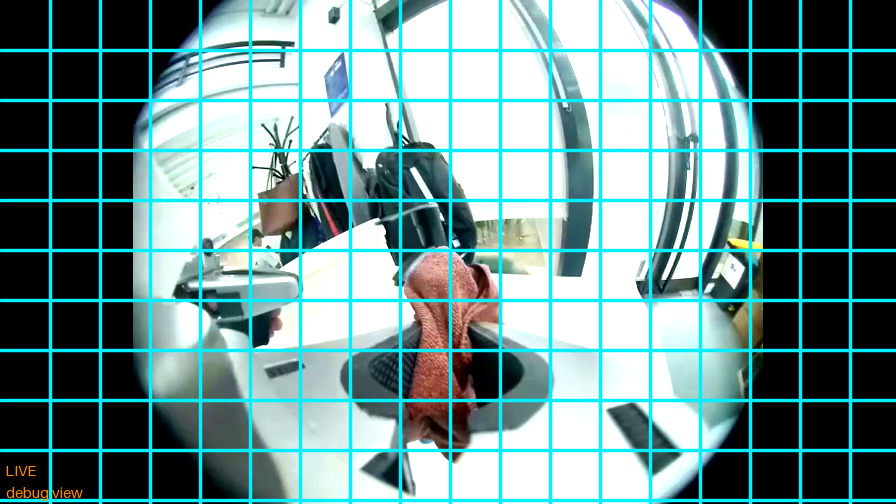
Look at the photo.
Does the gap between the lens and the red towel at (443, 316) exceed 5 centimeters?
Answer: yes
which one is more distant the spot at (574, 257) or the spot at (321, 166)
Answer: spot at (574, 257)
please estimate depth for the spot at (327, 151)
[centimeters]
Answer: 50.6
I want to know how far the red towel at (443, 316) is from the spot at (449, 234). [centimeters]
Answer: 48.4
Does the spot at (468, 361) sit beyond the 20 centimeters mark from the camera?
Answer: no
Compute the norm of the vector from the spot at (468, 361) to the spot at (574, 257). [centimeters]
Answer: 110.9
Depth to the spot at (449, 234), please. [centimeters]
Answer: 56.9
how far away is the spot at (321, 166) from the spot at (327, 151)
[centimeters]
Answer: 8.1
